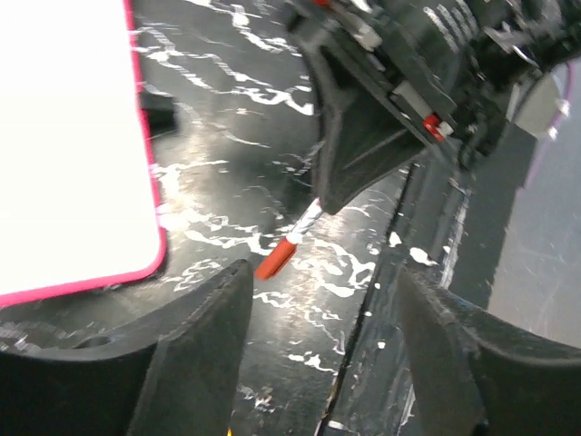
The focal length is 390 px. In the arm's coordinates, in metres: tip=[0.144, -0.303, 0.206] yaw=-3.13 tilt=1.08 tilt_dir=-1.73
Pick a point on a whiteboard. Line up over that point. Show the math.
Whiteboard: at (57, 233)
Spot straight below the gripper: (258, 281)
Gap right in the picture ≈ -0.124 m
Gap up in the picture ≈ 0.023 m
Picture right, in the arm's axes = (cos(yaw), sin(yaw)) = (cos(-3.13), sin(-3.13)) = (-1.000, -0.012)
Picture up, in the arm's axes = (-sin(yaw), cos(yaw)) = (0.012, -1.000)
Move = gap right * picture right + gap up * picture up = -0.124 * (-1.000, -0.012) + 0.023 * (0.012, -1.000) = (0.124, -0.022) m
Goal = tip + move = (0.144, -0.303) + (0.124, -0.022) = (0.268, -0.325) m
Distance to move = sqrt(0.124^2 + (-0.022)^2) = 0.126 m
Lined up to begin with (within 0.02 m)? 0.126 >= 0.02, so no
